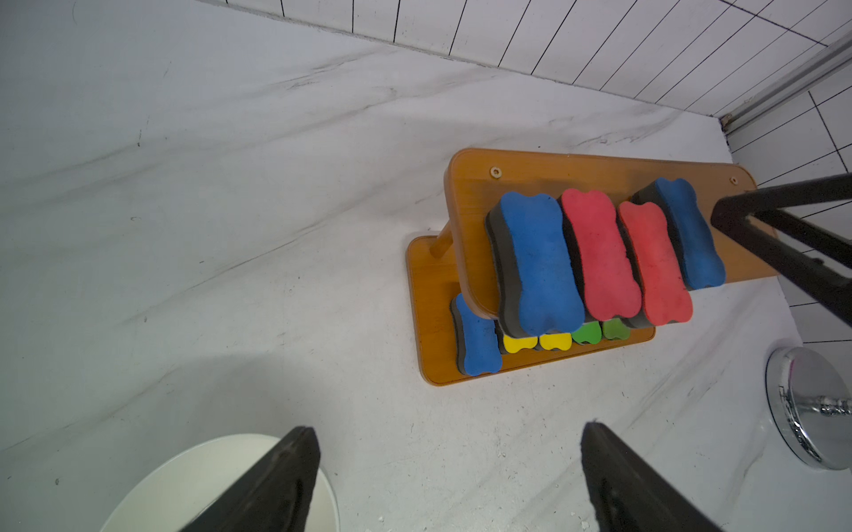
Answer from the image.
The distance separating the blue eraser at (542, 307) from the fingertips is 3 inches.
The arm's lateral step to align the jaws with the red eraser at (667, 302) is 5 inches to the right.
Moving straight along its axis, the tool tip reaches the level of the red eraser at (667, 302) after 3 inches.
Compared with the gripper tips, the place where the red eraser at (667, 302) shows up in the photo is higher.
